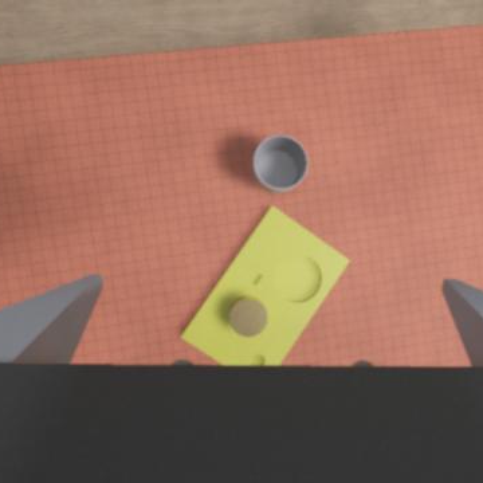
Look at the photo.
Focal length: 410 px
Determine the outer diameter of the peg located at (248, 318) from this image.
0.038 m.
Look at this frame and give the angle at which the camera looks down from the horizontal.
88°.
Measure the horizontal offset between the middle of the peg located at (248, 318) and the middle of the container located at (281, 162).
0.152 m.
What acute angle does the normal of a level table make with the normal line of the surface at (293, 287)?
0°.
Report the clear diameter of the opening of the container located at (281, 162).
0.048 m.
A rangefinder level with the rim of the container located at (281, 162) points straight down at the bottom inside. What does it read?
0.055 m.
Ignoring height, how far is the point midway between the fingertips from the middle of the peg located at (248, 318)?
0.067 m.
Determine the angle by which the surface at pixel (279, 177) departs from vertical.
90°.
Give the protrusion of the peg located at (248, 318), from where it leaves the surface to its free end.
0.024 m.
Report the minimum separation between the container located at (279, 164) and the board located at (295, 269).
0.012 m.
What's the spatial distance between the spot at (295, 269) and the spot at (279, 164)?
0.113 m.
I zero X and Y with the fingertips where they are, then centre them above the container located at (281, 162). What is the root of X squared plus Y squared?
0.088 m.
